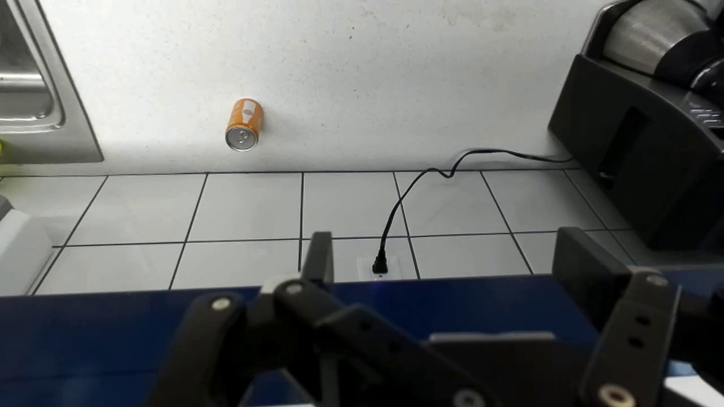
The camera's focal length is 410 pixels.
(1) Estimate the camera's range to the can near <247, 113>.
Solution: approximately 745 millimetres
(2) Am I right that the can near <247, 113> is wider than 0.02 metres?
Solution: yes
